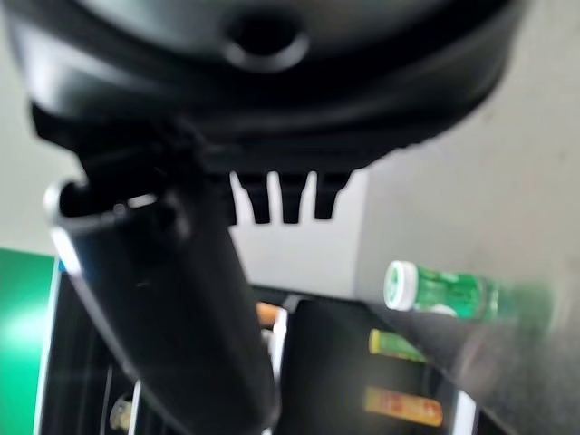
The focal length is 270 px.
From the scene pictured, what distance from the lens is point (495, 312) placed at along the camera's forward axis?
27.7cm

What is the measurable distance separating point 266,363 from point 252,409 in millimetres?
10

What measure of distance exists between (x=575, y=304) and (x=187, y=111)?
0.865ft

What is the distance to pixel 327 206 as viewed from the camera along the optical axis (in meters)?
0.15

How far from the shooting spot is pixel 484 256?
312 mm

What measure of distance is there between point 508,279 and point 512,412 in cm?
11.8

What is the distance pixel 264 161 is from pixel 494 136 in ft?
1.15

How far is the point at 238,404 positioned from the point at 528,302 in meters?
0.28

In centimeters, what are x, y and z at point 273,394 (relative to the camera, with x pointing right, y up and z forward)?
(-0.4, -4.3, 7.0)

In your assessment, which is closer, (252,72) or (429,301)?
(252,72)

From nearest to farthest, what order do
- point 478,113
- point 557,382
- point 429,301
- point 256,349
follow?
point 256,349
point 557,382
point 429,301
point 478,113

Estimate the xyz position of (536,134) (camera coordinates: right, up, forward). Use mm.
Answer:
(217, 81, 238)

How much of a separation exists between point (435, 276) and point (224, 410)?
261mm

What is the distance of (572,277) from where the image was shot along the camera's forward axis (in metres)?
0.19

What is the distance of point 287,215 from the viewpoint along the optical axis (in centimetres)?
16.5

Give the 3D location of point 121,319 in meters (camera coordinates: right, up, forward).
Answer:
(-0.033, -0.018, 0.053)

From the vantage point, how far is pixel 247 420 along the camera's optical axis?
0.06 m

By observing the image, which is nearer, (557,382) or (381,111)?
(381,111)

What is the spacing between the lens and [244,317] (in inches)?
2.42

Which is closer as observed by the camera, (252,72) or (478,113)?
(252,72)

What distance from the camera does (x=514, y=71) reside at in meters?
0.28

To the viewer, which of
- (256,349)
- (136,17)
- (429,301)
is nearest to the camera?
(136,17)

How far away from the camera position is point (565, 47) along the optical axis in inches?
8.12
